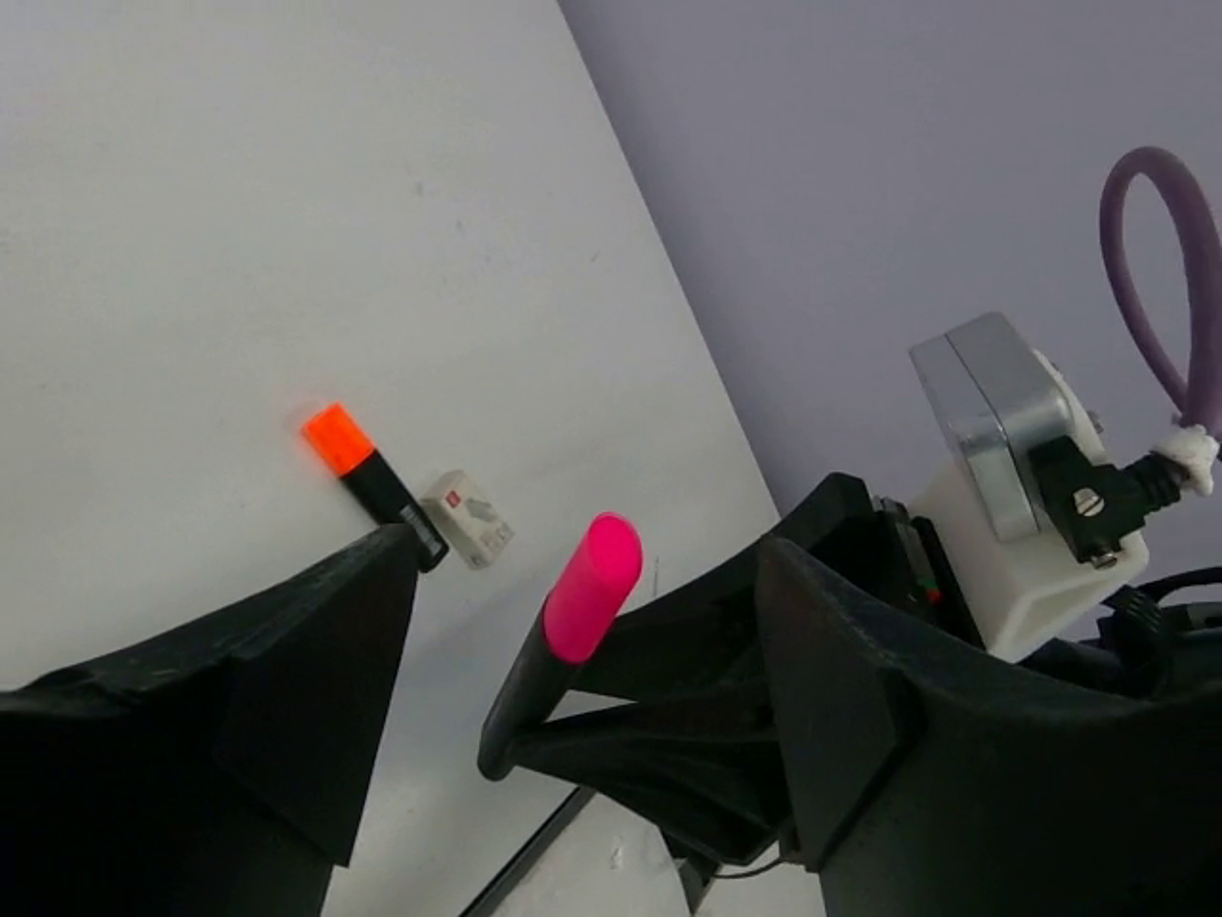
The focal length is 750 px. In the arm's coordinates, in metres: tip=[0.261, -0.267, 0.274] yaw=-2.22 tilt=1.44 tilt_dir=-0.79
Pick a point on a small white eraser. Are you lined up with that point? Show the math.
Small white eraser: at (470, 520)
Going straight down, the gripper lands at: (124, 706)
Offset right in the image: about 0.146 m
Offset up in the image: about 0.126 m
Image right, in the arm's axes = (cos(yaw), sin(yaw)) = (cos(-2.22), sin(-2.22)) = (-0.605, -0.797)
Image up, in the arm's axes = (-sin(yaw), cos(yaw)) = (0.797, -0.605)
Move = offset right * image right + offset up * image up = 0.146 * (-0.605, -0.797) + 0.126 * (0.797, -0.605) = (0.012, -0.193) m
Target = tip + move = (0.261, -0.267) + (0.012, -0.193) = (0.273, -0.460) m
Distance to move = sqrt(0.012^2 + (-0.193)^2) = 0.193 m
Lined up (within 0.02 m)? 0.193 >= 0.02, so no
